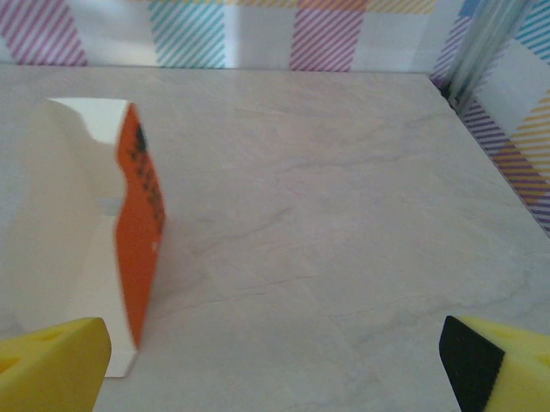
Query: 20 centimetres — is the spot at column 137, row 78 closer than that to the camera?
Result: no
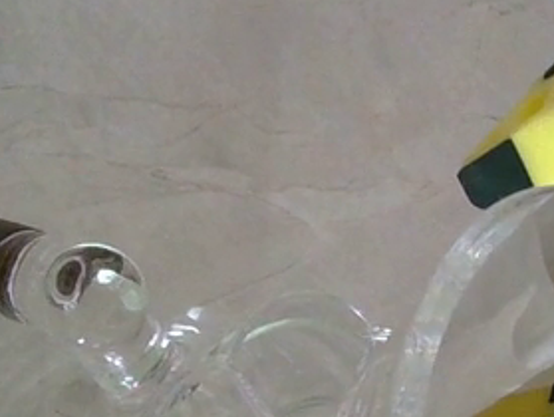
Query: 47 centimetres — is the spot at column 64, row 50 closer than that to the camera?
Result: yes
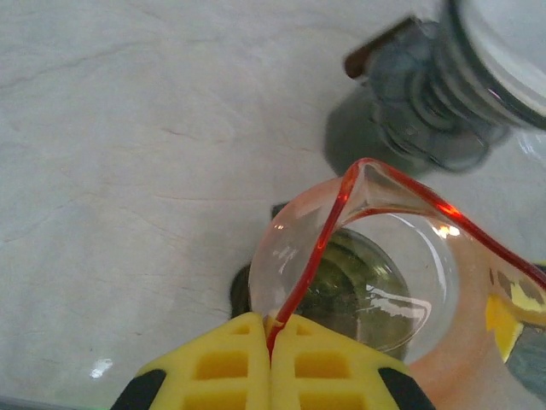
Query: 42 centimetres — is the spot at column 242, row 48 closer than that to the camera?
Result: yes
